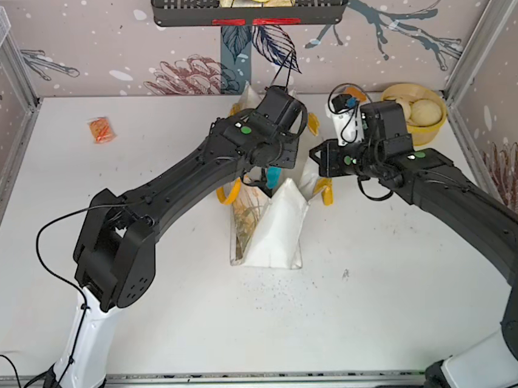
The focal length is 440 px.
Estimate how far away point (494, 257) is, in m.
0.507
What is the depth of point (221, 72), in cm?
123.1
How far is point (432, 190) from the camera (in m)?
0.587
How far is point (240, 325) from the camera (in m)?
0.840
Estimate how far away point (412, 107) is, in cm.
113.1
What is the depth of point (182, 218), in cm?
58.6
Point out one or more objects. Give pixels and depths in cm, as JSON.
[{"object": "orange snack packet", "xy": [102, 132], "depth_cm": 113.2}, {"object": "yellow bamboo steamer basket", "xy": [425, 110], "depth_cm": 111.4}, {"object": "white steamed bun", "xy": [422, 112], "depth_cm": 111.3}]
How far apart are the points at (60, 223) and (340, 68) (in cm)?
92.9
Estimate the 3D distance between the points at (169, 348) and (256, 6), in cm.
68.4
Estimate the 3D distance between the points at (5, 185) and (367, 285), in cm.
88.8
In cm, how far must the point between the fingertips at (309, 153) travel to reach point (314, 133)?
4.2
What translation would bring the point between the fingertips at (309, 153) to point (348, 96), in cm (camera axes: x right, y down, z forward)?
5.3, -10.8, -8.8
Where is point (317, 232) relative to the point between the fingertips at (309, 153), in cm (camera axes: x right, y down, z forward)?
3.6, 17.7, 8.5
